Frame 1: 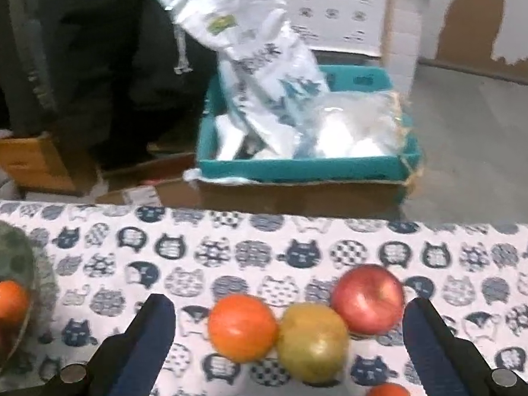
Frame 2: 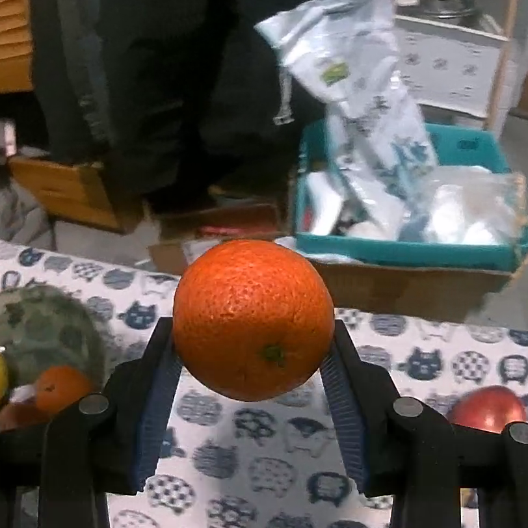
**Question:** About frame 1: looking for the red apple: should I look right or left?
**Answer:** Right

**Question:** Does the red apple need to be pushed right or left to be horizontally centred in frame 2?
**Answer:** Left

